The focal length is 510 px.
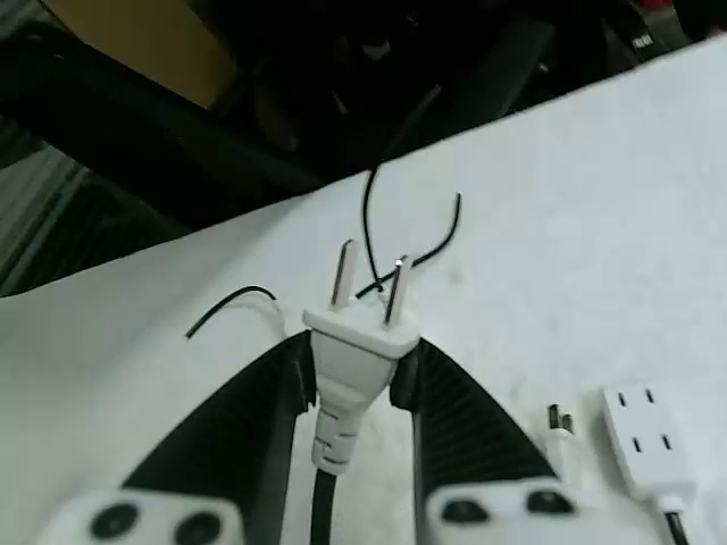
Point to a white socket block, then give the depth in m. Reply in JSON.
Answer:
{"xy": [642, 436], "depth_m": 0.228}

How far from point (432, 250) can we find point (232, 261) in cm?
21.0

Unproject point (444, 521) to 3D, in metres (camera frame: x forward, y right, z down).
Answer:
(0.072, 0.012, 0.036)

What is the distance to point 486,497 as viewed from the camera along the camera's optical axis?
0.249ft

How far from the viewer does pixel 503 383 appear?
0.961 ft

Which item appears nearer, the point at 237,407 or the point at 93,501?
the point at 93,501

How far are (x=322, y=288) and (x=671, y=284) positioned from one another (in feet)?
0.78

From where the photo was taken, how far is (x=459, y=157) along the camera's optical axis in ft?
1.42

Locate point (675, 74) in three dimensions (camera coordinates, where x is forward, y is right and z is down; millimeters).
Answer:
(377, 232, -140)

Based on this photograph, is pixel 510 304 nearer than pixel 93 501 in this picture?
No

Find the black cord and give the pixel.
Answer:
(324,504)

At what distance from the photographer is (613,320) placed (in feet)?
0.94

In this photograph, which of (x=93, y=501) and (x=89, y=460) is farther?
(x=89, y=460)

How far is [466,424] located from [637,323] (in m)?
0.22

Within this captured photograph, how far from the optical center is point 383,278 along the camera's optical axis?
38.4 centimetres

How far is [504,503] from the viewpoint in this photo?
0.07 meters

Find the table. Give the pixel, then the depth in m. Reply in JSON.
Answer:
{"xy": [591, 204], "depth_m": 0.340}

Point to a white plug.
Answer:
(361, 342)

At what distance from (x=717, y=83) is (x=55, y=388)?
0.62 meters

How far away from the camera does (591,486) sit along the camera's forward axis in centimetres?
24.3

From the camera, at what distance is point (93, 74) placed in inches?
20.14
